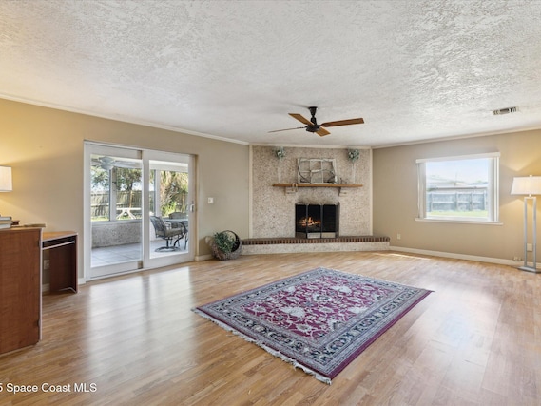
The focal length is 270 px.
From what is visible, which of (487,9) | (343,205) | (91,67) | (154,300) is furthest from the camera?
(343,205)

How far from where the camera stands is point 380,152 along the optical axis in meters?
6.68

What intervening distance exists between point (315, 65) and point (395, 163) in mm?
4592

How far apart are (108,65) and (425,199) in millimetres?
6198

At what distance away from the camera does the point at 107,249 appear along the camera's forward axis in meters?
4.46

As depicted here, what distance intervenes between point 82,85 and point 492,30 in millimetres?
3934

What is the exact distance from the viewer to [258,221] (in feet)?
21.0

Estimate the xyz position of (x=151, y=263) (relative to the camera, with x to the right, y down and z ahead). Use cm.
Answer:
(-211, 108, 489)

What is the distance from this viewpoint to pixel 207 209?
5617 millimetres

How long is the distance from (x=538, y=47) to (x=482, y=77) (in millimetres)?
577

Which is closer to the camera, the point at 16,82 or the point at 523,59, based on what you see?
the point at 523,59

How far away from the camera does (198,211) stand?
546 cm

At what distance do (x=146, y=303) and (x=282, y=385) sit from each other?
209 centimetres

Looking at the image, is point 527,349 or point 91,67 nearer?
point 527,349

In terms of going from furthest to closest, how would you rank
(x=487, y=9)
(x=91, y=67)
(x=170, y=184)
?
(x=170, y=184) > (x=91, y=67) > (x=487, y=9)

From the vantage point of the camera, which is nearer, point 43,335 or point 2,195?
point 43,335

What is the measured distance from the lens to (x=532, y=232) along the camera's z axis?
15.6 feet

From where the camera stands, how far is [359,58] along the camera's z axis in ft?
8.14

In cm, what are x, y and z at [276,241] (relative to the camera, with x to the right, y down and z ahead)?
(13, 88, 618)

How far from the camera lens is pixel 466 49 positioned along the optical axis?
2344 mm

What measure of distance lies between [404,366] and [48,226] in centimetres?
445

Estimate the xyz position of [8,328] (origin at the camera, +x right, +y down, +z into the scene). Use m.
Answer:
(-2.11, 1.01, 2.22)

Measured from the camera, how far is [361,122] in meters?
3.55
